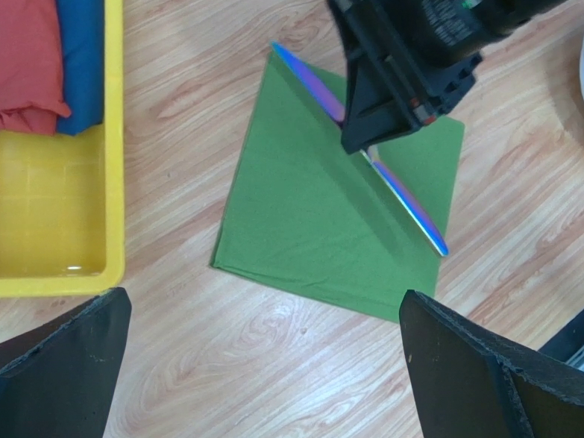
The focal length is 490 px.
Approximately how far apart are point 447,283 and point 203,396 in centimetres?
23.6

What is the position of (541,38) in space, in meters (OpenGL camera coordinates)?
(0.262, 0.189, -0.528)

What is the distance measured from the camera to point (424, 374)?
128mm

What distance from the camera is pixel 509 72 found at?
20.00 inches

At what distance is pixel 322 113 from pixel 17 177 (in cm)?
25.5

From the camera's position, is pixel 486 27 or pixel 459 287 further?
pixel 459 287

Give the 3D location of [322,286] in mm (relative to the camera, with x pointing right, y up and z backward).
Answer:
(25, -57, -406)

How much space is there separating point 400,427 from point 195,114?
315mm

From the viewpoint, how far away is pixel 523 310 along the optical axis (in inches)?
18.17

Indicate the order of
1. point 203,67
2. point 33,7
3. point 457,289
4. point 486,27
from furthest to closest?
point 457,289 > point 203,67 > point 33,7 > point 486,27

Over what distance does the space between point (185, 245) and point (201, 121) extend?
10.6 cm

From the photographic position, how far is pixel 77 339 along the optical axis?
10.5 centimetres

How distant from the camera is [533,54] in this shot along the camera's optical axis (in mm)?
521

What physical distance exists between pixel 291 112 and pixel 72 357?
352 millimetres

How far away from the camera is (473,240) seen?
18.07 inches

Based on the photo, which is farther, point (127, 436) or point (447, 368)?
point (127, 436)

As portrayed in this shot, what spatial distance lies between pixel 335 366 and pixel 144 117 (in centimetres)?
25.8

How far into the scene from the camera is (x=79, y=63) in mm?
354

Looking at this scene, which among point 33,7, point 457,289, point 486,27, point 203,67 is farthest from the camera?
point 457,289

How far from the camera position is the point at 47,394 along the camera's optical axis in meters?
0.091

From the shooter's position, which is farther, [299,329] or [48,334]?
[299,329]

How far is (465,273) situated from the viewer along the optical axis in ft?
1.479

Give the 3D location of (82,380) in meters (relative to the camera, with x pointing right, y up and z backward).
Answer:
(-0.048, -0.037, -0.108)
